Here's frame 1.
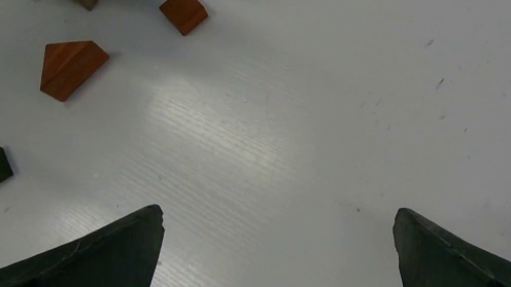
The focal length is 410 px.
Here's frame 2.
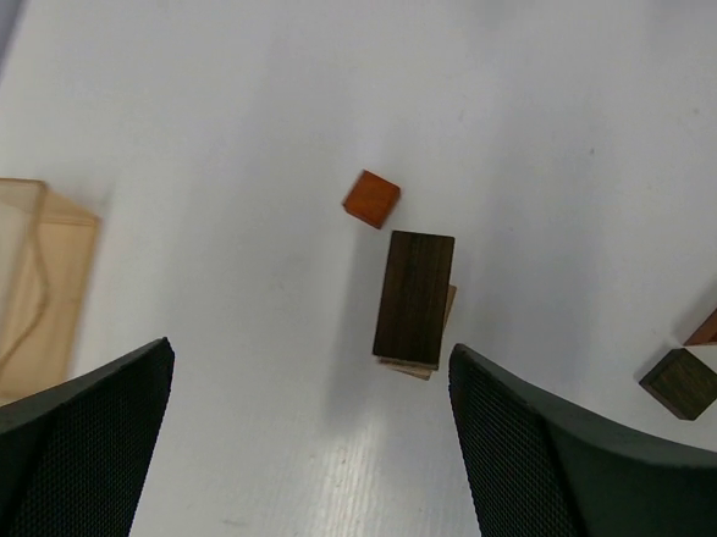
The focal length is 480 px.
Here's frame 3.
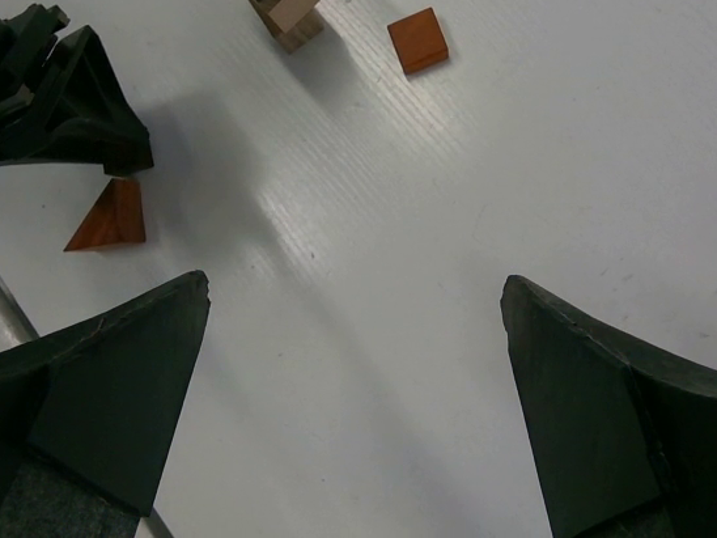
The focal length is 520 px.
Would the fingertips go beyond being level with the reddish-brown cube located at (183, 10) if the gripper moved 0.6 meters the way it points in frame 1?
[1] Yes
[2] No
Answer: [1] Yes
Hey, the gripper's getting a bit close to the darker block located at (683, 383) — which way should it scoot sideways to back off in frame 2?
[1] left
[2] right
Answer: [1] left
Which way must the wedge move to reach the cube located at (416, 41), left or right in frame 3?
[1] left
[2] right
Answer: [2] right
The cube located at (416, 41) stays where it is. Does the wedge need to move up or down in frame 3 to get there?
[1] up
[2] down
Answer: [1] up
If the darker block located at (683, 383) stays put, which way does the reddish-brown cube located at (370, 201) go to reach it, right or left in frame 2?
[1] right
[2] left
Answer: [1] right
